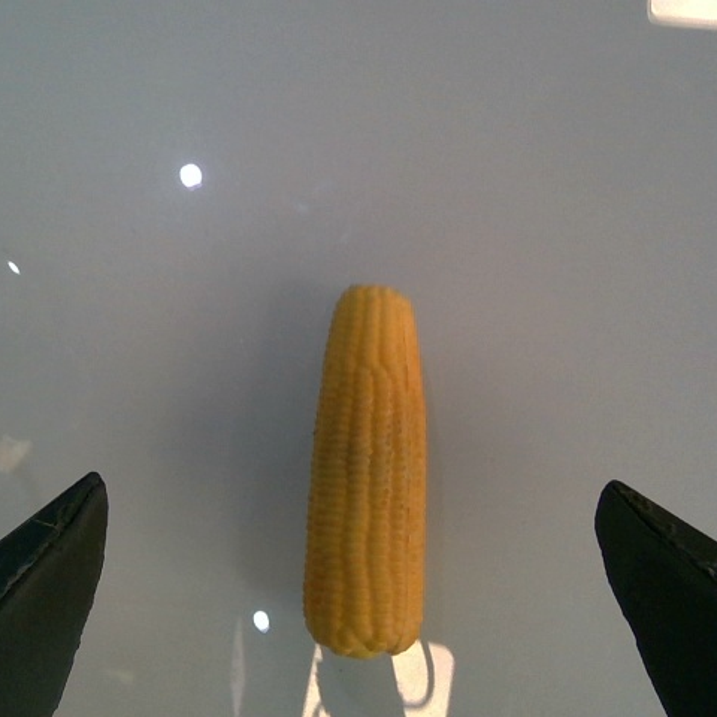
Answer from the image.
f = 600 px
**Question:** How far apart are the fingertips and the corn located at (369, 471) (mm)?
**Answer:** 137 millimetres in a straight line.

